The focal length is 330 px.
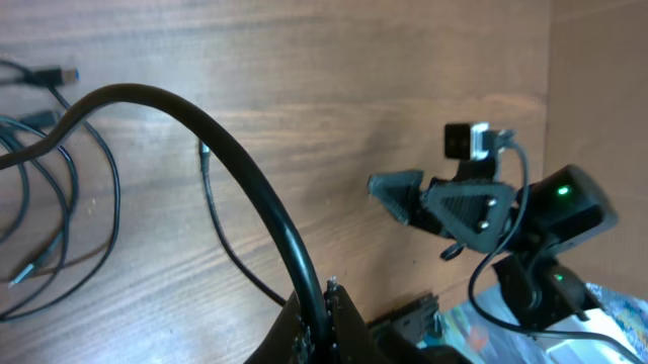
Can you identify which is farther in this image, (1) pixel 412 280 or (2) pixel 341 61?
(1) pixel 412 280

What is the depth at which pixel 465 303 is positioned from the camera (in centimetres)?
69.6

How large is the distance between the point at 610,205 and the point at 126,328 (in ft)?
1.74

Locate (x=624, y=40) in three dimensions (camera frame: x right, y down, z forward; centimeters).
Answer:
(59.2, -28.1, 64.7)

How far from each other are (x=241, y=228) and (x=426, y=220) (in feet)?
0.75

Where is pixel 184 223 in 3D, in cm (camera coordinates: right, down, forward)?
(-16.5, 4.9, 38.5)

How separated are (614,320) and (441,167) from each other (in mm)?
343

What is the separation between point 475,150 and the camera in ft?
1.10

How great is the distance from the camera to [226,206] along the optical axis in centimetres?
40.9

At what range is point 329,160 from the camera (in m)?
0.48

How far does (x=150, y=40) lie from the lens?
1.133ft

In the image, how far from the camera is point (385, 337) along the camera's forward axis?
20.86 inches

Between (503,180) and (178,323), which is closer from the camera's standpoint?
(178,323)

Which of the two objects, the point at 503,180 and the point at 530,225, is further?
the point at 503,180

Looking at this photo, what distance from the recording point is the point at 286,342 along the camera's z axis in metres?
0.06

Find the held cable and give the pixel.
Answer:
(233, 173)

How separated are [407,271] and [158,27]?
0.52 meters

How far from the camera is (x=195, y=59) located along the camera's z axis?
37.0 cm
